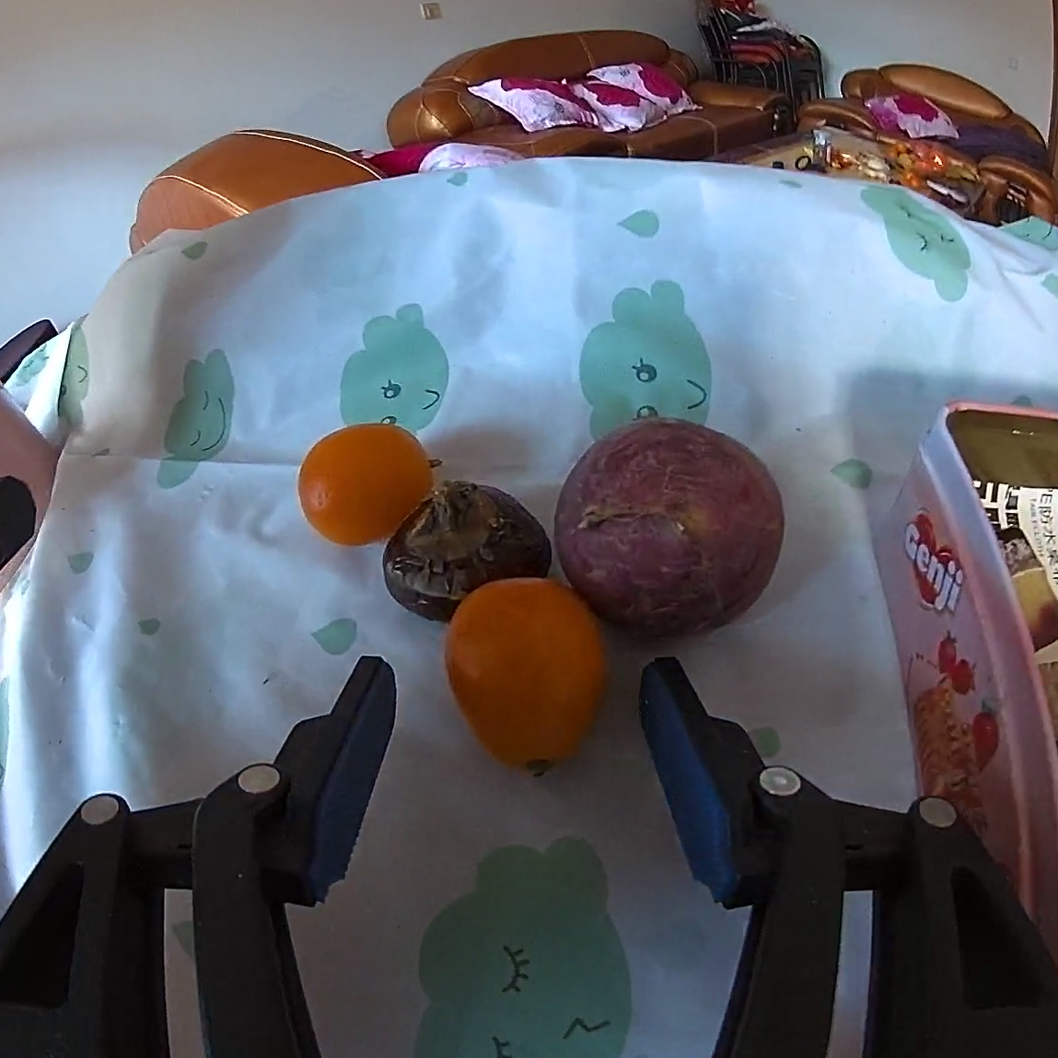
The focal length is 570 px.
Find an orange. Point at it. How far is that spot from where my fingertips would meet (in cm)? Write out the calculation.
Where the fingertips would meet: pixel (519, 679), depth ≈ 12.9 cm
Orange: pixel (525, 647), depth ≈ 10.6 cm
Forward = object depth - fingertip depth = 10.6 - 12.9 = -2.3 cm
Right of the fingertips ≈ 0.1 cm
Down from the fingertips ≈ -1.3 cm
Straight-line distance = √(forward² + right² + down²) = √((-2.3)² + 0.1² + (-1.3)²) = 2.6 cm
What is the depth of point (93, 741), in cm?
12.9
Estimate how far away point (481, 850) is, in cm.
10.6
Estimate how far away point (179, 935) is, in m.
0.093
